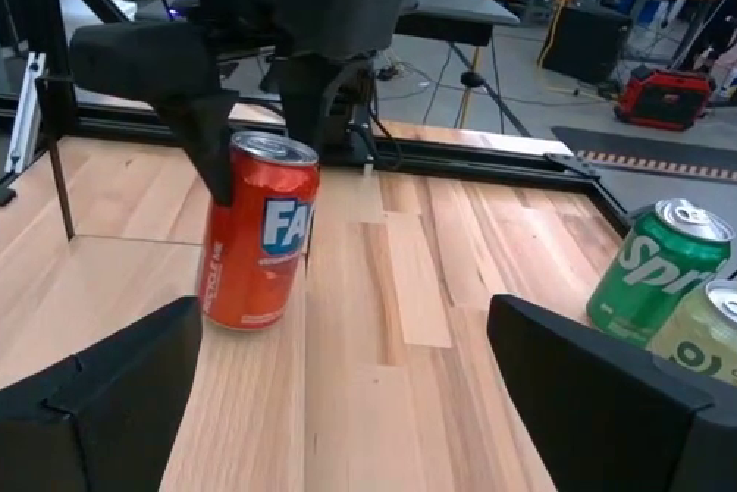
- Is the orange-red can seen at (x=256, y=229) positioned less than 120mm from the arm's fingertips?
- No.
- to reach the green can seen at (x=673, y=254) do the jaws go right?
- Yes.
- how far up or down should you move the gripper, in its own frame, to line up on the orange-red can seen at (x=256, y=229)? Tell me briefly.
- It's 44mm down.
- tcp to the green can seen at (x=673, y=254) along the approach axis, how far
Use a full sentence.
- In the pointing direction, the distance still to close between the jaws and the green can seen at (x=673, y=254) is 236mm.
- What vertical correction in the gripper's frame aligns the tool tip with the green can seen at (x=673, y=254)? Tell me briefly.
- You'd move 89mm down.
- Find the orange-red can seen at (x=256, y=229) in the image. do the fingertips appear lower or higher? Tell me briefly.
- The fingertips are lower in the image.
